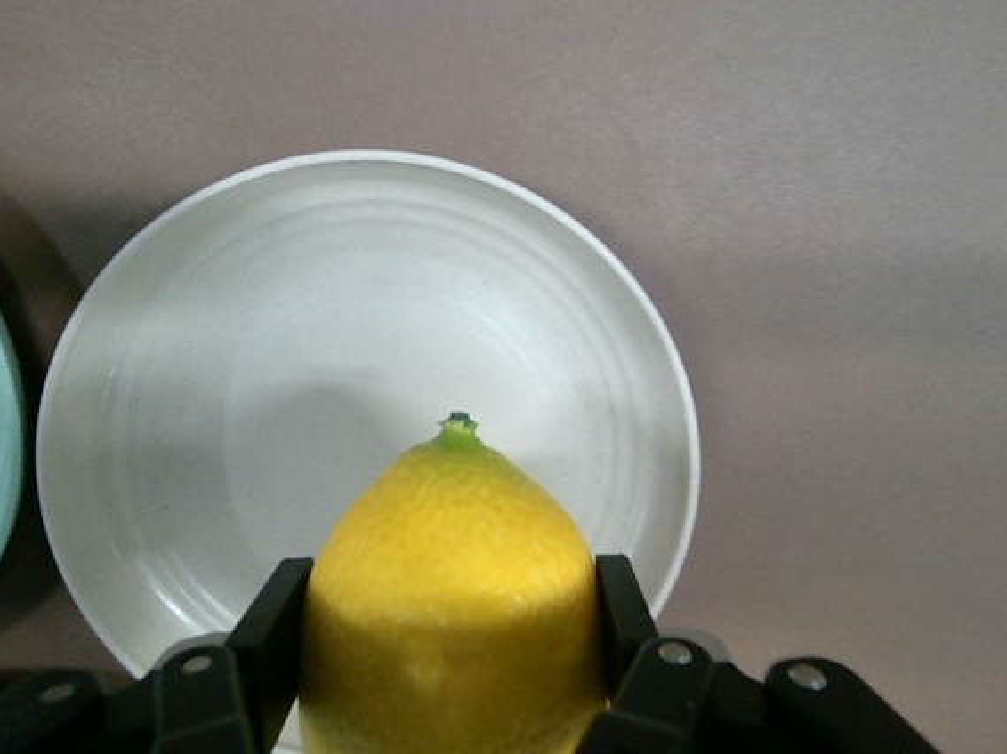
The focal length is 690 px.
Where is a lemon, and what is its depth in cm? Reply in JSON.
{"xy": [451, 619], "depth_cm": 11.6}
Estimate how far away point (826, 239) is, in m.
0.230
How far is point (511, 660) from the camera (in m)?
0.116
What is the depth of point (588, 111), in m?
0.219
